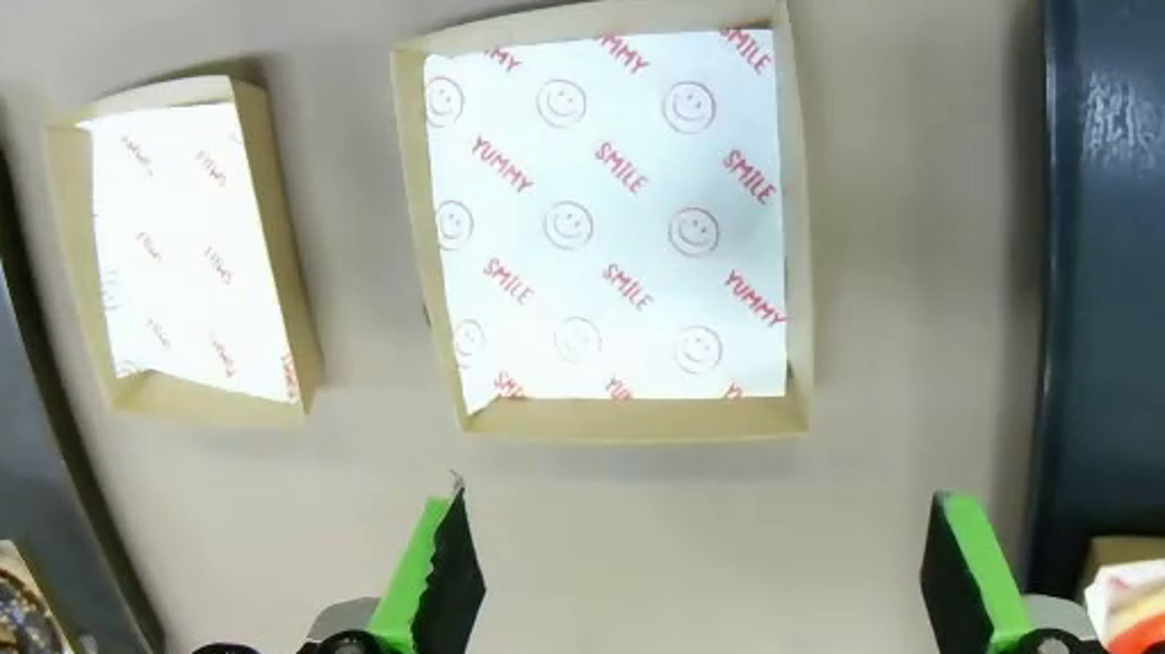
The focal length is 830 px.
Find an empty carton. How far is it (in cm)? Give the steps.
Pixel: (616, 210)
Opposite edges: (588, 3), (631, 440)
Size in the image = √((631 − 588)² + (440 − 3)²) = 439 px
True size ≈ 15.6 cm
Distance = focal length × true size / size in the image = 830 × 15.6 / 439 = 29.5 cm
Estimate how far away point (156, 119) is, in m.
0.30
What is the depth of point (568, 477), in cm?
32.9
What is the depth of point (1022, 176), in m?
0.26
